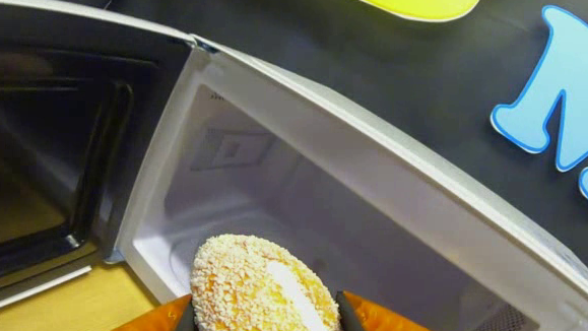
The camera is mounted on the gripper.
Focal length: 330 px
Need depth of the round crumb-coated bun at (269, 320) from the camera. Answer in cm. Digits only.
11.1
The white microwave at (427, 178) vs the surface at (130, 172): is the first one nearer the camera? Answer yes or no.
yes
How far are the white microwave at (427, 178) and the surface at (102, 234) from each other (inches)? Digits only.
9.6
